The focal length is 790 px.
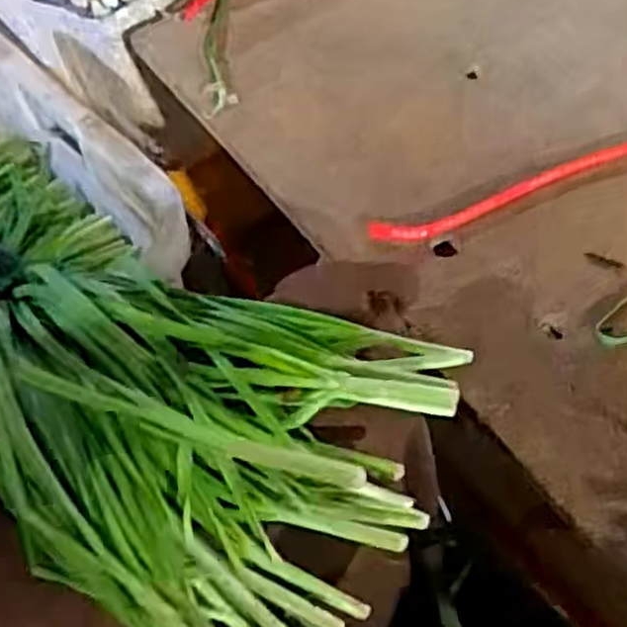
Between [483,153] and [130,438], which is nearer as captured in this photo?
[130,438]

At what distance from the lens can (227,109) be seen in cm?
64.8

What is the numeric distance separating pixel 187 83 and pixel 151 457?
40.0 centimetres

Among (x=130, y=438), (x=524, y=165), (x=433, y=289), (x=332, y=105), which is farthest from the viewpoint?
(x=332, y=105)

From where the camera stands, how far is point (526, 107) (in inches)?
24.60

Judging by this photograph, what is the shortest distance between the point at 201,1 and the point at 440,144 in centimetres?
28.8

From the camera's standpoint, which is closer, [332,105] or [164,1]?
[332,105]

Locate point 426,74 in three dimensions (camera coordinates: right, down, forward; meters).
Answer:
(0.096, -0.199, 0.669)

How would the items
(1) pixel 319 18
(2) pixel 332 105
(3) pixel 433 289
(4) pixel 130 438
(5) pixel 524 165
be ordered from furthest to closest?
(1) pixel 319 18, (2) pixel 332 105, (5) pixel 524 165, (3) pixel 433 289, (4) pixel 130 438

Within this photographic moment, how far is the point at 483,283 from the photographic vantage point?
52.3cm

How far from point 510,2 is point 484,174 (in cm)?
22.6

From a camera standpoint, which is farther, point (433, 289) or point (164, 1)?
point (164, 1)

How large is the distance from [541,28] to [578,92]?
0.090 meters

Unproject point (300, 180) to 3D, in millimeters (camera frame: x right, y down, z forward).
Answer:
(-9, -98, 598)

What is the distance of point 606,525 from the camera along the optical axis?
0.417 m

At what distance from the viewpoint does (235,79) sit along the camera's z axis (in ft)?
2.189

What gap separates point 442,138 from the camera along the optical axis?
2.032 ft

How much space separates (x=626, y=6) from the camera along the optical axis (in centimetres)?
69.7

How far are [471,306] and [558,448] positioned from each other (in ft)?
0.377

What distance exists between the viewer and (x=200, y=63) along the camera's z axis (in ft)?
2.223

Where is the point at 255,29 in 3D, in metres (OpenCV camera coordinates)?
(-0.049, -0.244, 0.707)

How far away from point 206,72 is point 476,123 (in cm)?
22.6

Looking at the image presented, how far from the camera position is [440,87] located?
25.80 inches
